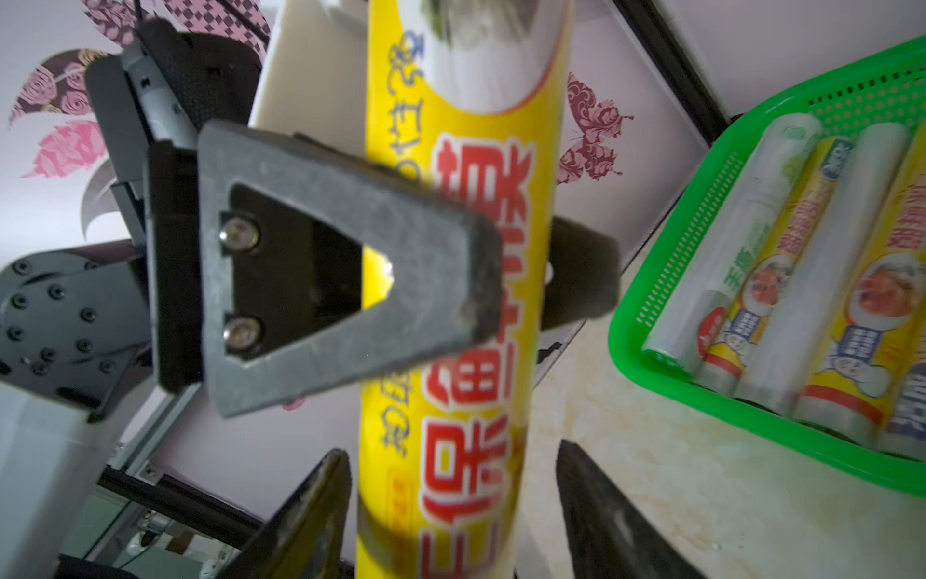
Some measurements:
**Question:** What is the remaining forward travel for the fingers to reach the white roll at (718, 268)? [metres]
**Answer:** 0.23

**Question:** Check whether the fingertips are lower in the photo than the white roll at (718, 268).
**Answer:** yes

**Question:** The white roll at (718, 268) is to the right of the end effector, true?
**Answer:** yes

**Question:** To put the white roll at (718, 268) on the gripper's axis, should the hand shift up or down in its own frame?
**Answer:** down

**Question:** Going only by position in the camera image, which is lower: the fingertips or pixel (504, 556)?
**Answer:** pixel (504, 556)

